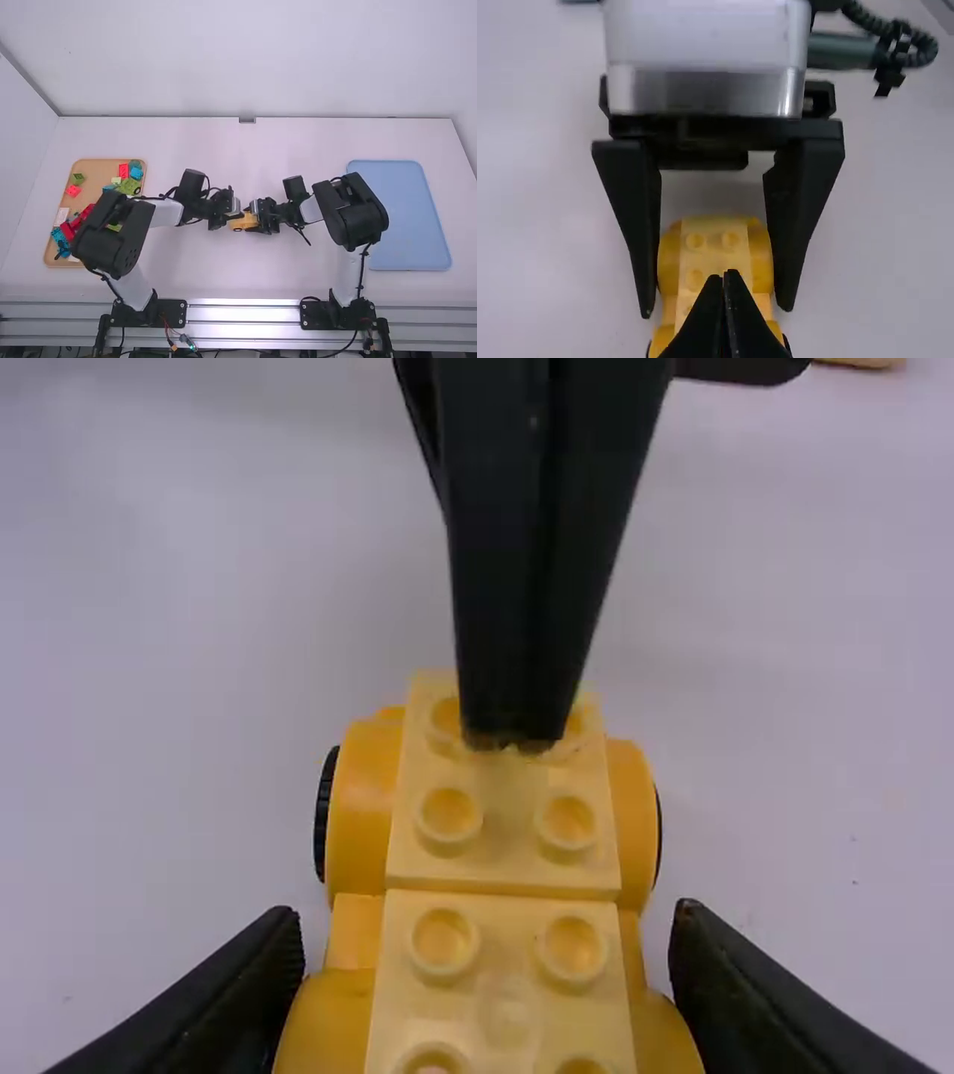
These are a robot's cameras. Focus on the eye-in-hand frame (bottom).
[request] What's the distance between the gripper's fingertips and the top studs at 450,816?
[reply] Something like 0.025 m.
